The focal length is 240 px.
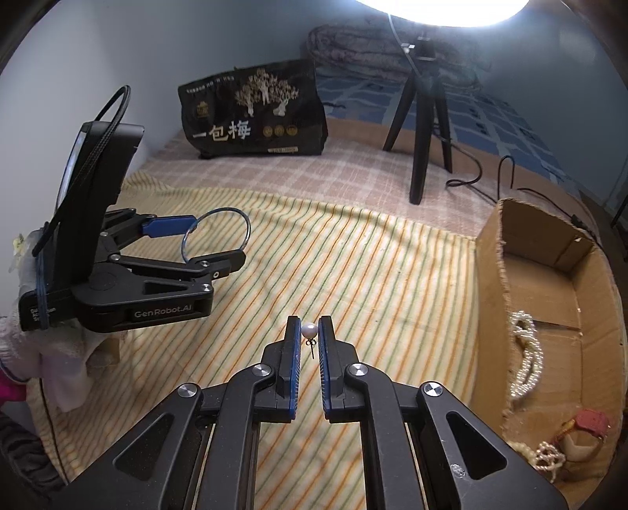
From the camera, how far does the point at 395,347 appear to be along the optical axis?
0.531ft

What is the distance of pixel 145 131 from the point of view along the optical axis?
0.394m

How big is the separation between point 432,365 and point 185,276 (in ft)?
0.587

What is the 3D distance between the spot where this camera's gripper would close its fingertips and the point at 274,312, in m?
0.068

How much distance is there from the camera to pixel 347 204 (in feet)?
0.847

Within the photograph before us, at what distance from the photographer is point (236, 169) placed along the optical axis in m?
0.333

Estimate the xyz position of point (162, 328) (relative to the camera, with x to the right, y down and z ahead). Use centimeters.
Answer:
(-13.6, 6.2, 18.9)

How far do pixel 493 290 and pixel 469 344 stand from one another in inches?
1.92

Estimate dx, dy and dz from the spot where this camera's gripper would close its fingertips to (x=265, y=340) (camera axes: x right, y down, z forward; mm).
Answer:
(-34, 24, 47)

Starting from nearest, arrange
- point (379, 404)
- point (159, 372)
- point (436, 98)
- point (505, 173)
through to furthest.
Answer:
point (379, 404) < point (159, 372) < point (436, 98) < point (505, 173)

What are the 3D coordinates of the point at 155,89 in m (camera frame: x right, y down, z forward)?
(-0.351, -0.392, 0.360)

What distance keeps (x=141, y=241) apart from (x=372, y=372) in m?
0.311

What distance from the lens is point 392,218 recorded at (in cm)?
23.2

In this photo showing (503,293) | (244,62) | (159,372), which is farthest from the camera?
(244,62)

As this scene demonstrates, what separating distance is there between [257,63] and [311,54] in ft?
0.989

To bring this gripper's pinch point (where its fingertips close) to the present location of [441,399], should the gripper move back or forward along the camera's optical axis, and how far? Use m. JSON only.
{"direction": "back", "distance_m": 0.069}

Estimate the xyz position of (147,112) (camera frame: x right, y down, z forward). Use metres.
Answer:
(-0.363, -0.334, 0.374)

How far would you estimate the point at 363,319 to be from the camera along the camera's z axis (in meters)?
0.179

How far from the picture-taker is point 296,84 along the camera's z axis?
0.261 metres

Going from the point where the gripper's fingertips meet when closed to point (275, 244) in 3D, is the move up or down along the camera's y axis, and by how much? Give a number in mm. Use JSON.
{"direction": "up", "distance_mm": 53}

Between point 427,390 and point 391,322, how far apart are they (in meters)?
0.112

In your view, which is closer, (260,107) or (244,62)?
(260,107)

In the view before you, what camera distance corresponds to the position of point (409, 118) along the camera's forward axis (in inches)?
18.16

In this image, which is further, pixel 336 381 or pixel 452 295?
pixel 452 295

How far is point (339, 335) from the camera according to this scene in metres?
0.174

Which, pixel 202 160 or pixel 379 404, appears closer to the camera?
pixel 379 404

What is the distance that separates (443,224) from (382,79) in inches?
34.36
